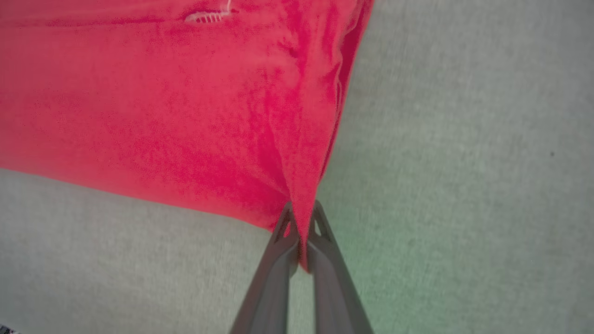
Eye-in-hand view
Q1. Tell me how far into the scene the spot at (67,222) sits, measured from the camera. Spell it out.
A1. Six inches.

Q2. distance camera the spot at (525,321)
Spell it out.
A2. Five inches.

Q3. How far is the spot at (442,228) from where the picture was taken? Spell it out.
A3. Five inches.

Q4. Who's farther from the camera here, the spot at (468,301) or the spot at (141,235)?
A4. The spot at (141,235).

Q5. Estimate the distance from the camera to the spot at (454,54). Spell it out.
A5. Four inches.

Q6. what depth is the spot at (237,284) at
Spell it out.
A6. Six inches.

